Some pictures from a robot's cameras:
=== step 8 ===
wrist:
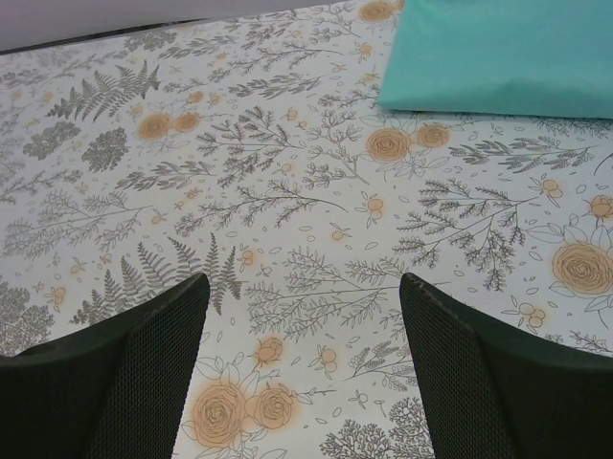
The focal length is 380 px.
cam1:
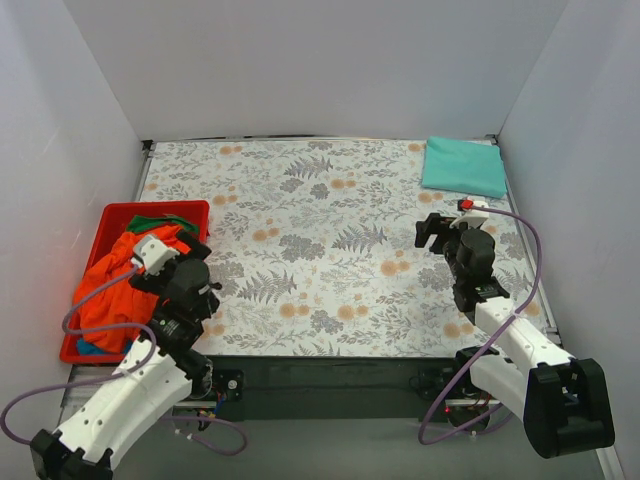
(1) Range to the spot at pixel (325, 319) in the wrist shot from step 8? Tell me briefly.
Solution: Roughly 28.3 centimetres.
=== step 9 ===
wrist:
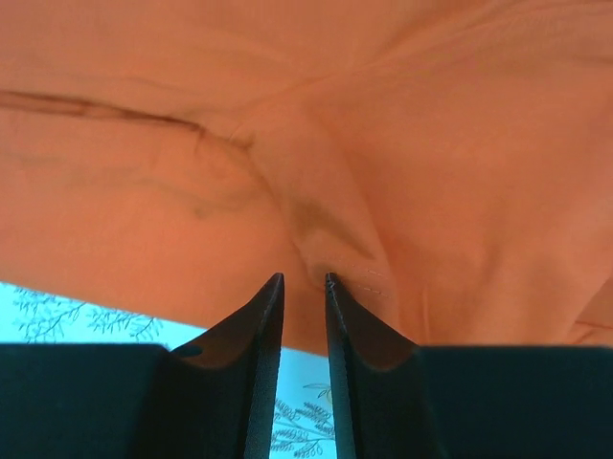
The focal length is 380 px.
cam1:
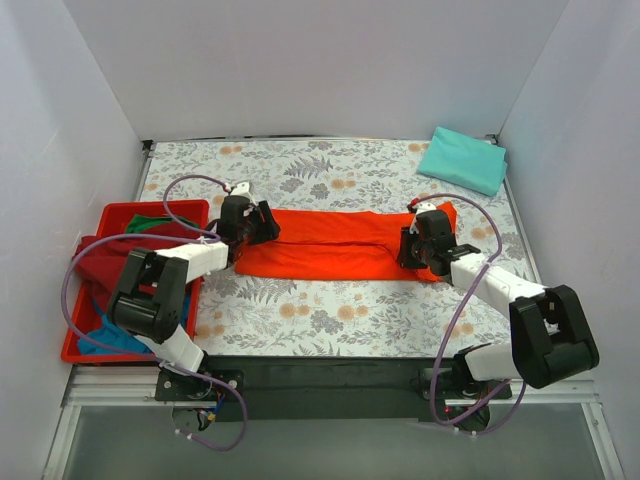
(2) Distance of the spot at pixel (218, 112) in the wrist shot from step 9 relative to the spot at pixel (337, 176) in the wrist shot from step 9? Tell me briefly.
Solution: approx 5.9 centimetres
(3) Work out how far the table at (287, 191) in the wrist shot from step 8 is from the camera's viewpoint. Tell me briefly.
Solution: 34.3 centimetres or so.
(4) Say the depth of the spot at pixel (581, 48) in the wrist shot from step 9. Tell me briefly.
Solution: 13.4 centimetres from the camera.
